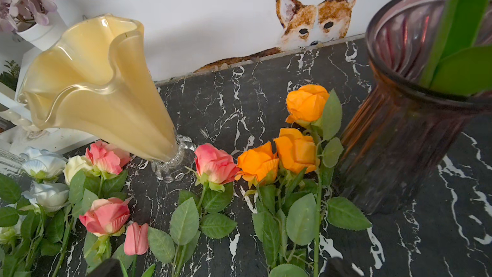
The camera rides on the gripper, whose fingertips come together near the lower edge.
(1) How far should the hand move laterally to line up with the green stem at pixel (463, 17)?
Solution: 11.3 centimetres right
(2) How far should the hand move laterally to line up with the pink tulip at pixel (135, 238)?
Solution: 13.7 centimetres left
(3) How far should the hand move laterally to line up with the purple ribbed vase at pixel (417, 100)?
Solution: 10.9 centimetres right
(4) How far should the hand move laterally to line up with the orange roses at pixel (295, 148)?
Solution: 9.8 centimetres right
(5) Along the direction of approach, how far does the purple ribbed vase at pixel (417, 100) lie ahead of the tips?
Solution: Approx. 5.8 centimetres
(6) Looking at this wrist-camera photo, should the end effector go up or down to be pointed right at the purple ribbed vase at pixel (417, 100)?
Solution: Up
(7) Along the gripper's forward direction, how far do the fingertips have left to the green stem at pixel (463, 17)?
Solution: Approx. 5.5 centimetres
